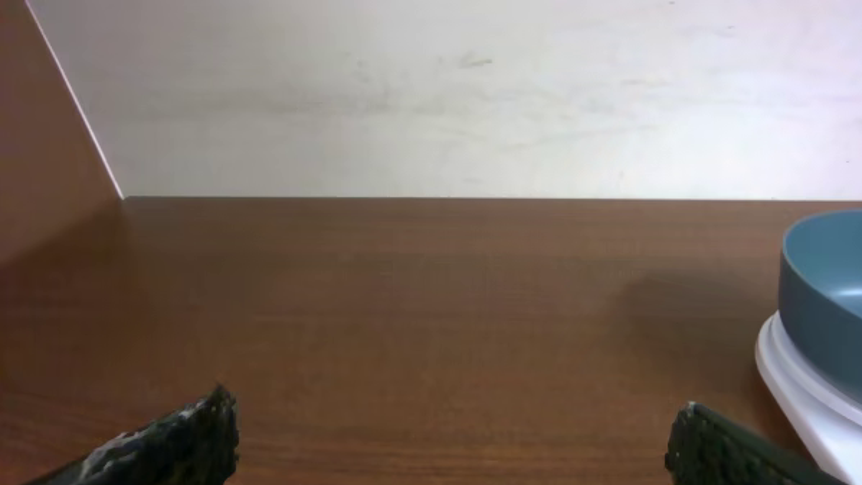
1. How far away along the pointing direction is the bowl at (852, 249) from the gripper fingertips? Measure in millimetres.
226 mm.
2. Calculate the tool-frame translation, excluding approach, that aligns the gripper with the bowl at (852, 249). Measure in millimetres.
277 mm right, then 65 mm down.
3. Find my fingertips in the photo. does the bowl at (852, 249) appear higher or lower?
Higher.
